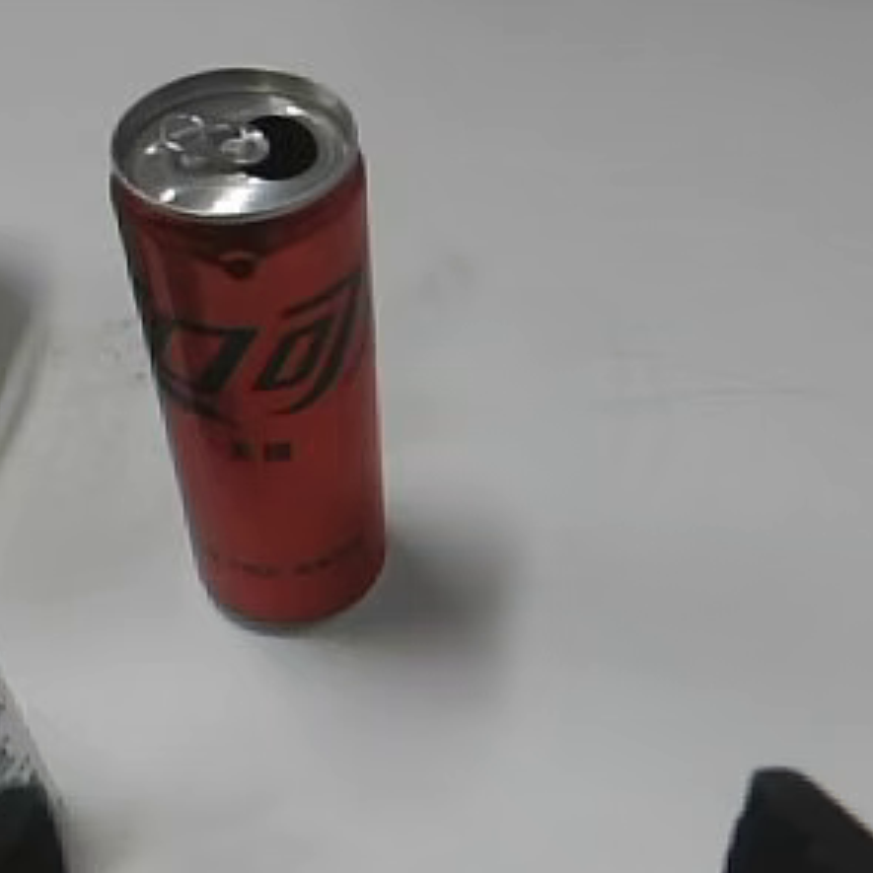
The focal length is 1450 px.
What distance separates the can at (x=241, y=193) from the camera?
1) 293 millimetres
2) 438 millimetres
1
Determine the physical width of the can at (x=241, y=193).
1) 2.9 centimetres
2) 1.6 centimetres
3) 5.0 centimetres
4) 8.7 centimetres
3
